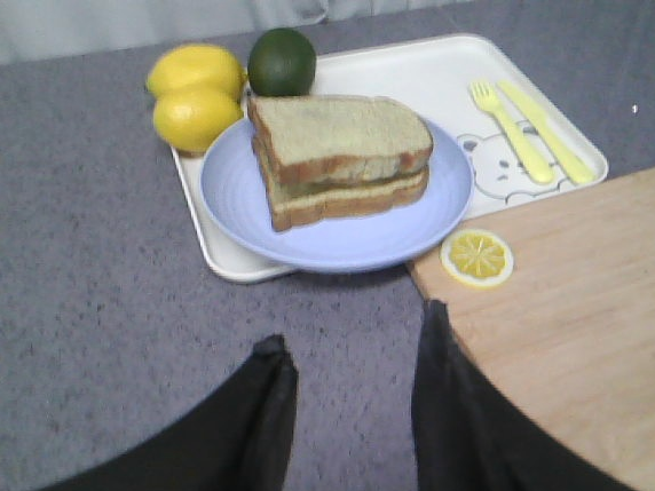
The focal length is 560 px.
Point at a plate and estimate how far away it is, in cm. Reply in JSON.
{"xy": [346, 245], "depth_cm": 44.0}
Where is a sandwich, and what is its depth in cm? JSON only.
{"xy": [338, 155], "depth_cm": 42.2}
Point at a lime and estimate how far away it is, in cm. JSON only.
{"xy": [282, 60], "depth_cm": 52.7}
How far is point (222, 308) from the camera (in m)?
0.417
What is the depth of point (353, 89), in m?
0.594
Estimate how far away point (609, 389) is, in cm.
37.7
